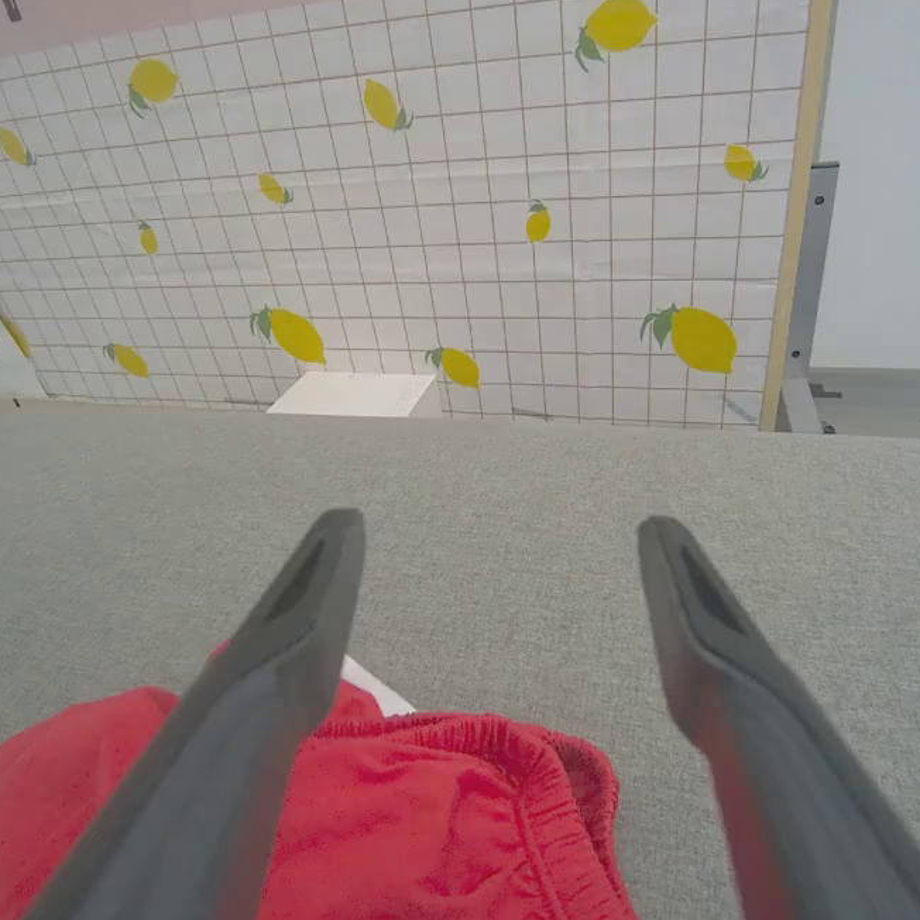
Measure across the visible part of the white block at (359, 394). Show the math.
Physical size ~ 23.0 cm
Opposite edges: (287, 392), (440, 397)
Apparent size = sqrt((440 - 287)**2 + (397 - 392)**2) = 153 px
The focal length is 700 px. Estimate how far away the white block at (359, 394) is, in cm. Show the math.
Depth = focal length * physical size / apparent size = 700 * 23.0 / 153 = 105.2 cm
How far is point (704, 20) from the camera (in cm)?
70.0
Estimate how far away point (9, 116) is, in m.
0.97
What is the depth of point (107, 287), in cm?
110.6
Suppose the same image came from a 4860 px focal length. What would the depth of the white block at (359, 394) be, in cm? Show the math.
Depth = focal length * physical size / apparent size = 4860 * 23.0 / 153 = 730.6 cm
